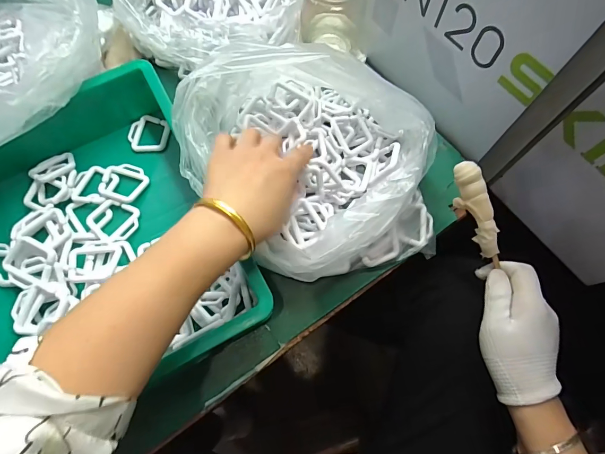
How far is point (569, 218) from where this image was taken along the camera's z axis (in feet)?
1.299

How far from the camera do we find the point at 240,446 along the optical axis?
39.71 inches

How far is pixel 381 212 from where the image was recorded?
0.359 meters

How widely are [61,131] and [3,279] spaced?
21.3 centimetres

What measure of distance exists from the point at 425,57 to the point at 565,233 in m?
0.268

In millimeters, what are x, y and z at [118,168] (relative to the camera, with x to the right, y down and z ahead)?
(-236, -75, 448)

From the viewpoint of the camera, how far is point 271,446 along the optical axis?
103.4cm

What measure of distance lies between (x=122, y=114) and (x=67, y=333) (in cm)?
37.6

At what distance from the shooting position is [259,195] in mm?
293

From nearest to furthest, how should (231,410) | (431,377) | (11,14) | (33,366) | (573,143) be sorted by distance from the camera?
(33,366) < (573,143) < (431,377) < (11,14) < (231,410)

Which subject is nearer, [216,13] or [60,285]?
[60,285]

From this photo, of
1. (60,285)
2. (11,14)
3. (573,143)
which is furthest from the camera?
(11,14)

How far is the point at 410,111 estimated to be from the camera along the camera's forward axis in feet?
1.256

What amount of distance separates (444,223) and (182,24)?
0.426 metres

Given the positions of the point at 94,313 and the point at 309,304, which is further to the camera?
the point at 309,304

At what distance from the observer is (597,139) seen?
0.316 meters

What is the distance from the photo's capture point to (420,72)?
0.454m

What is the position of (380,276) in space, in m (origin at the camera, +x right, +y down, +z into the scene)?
(0.093, 0.058, 0.416)

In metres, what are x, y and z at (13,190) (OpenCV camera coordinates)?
(-0.383, -0.048, 0.463)

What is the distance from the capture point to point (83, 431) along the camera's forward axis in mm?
203

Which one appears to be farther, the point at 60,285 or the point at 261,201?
the point at 60,285

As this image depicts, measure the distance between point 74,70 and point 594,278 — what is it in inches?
25.12

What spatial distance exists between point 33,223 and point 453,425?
54.2 centimetres
